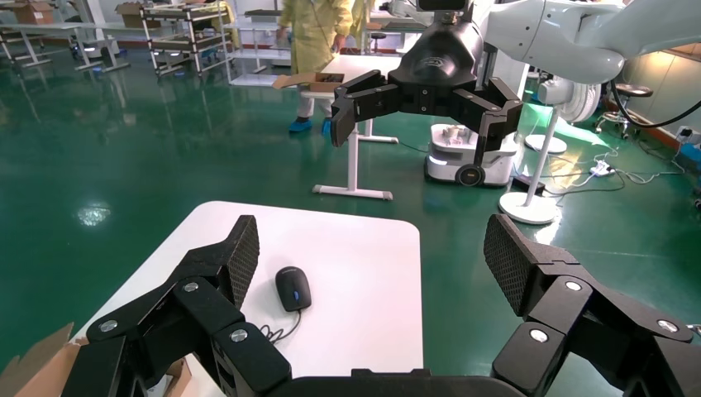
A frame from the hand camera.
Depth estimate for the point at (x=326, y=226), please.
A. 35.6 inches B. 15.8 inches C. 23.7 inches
A
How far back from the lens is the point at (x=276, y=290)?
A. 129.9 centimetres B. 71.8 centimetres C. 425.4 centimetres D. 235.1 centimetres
B
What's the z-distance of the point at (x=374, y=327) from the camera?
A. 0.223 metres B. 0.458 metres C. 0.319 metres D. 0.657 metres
D
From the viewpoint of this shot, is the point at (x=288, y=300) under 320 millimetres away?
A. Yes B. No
B
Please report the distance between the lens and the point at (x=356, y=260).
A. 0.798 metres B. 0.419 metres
A
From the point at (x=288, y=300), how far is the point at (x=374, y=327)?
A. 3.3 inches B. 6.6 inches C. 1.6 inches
B
